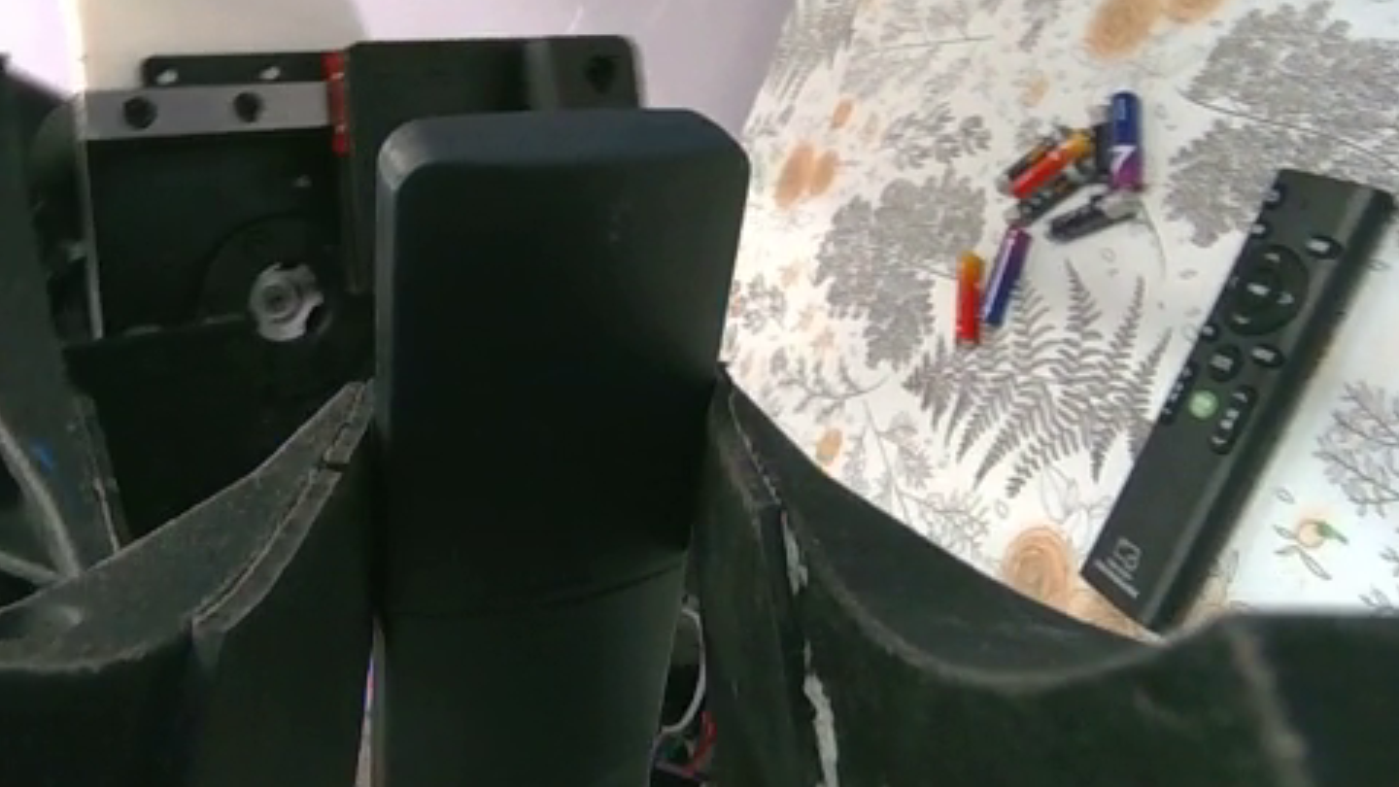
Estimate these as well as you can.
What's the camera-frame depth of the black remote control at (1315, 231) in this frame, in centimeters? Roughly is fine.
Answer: 34cm
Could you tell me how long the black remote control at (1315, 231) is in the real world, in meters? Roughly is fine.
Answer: 0.15m
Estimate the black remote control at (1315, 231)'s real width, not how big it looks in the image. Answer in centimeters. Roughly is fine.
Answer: 3cm
